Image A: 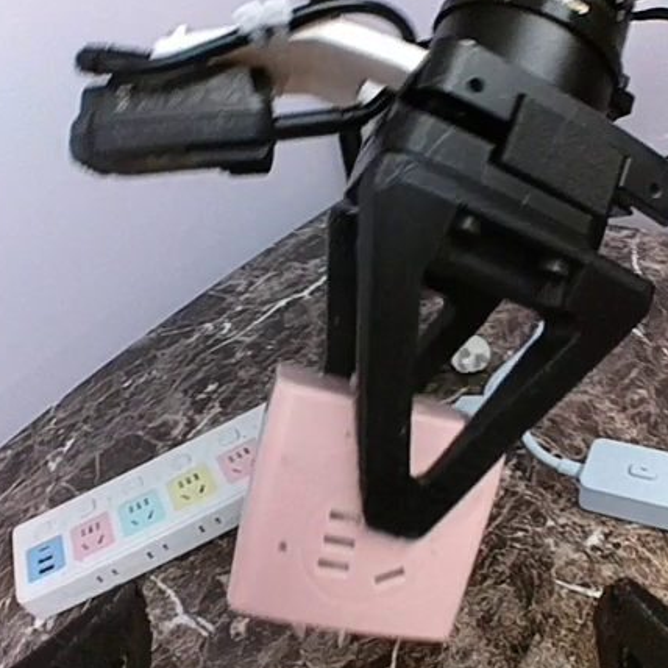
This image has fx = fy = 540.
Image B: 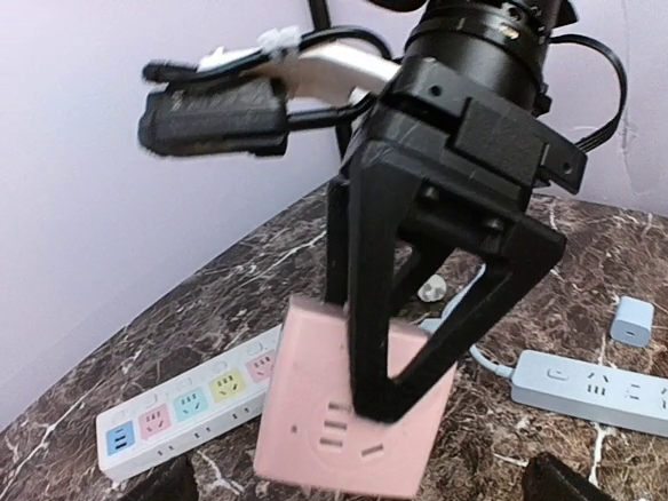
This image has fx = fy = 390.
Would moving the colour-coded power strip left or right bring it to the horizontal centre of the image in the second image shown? right
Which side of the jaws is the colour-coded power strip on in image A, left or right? left
